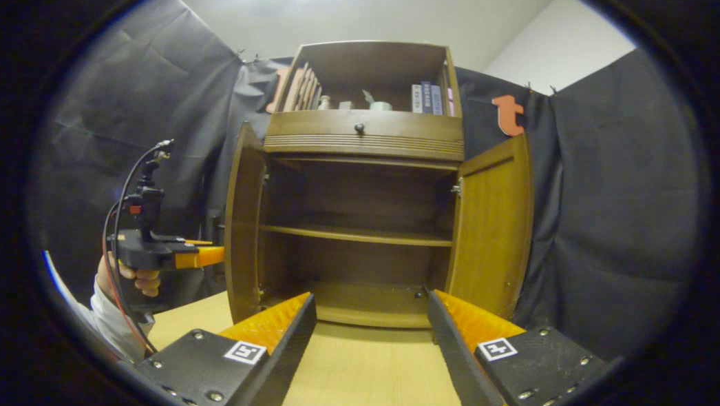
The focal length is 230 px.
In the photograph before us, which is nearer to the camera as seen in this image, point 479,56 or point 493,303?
point 493,303

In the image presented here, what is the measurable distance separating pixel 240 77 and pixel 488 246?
1.307 m

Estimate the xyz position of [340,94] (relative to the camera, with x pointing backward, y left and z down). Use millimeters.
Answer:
(-905, 97, -568)

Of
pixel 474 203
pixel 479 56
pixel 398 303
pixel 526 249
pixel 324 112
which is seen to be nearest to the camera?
pixel 526 249

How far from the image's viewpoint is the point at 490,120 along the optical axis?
0.867 meters

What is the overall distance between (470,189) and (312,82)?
0.823 meters

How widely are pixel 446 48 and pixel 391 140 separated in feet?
1.768

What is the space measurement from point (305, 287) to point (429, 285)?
0.467 meters

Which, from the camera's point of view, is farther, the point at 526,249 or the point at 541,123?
the point at 541,123

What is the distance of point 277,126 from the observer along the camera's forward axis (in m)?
0.517

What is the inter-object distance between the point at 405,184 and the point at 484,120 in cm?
56.8

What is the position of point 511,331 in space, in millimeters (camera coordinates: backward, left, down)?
(-74, -77, 75)

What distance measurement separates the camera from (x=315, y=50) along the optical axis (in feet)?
2.167

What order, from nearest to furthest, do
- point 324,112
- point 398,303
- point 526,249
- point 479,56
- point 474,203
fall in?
point 526,249 < point 474,203 < point 324,112 < point 398,303 < point 479,56

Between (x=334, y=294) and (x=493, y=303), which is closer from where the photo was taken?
(x=493, y=303)

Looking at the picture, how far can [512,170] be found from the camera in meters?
0.265

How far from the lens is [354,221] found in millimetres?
837

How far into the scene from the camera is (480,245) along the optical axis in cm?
35.8

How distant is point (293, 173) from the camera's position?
712mm

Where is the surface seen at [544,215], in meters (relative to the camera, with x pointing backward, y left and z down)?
(-0.783, -0.882, 0.066)

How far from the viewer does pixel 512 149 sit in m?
0.262

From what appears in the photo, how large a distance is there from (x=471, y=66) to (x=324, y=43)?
7.267 ft

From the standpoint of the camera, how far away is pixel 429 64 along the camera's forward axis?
2.197 ft
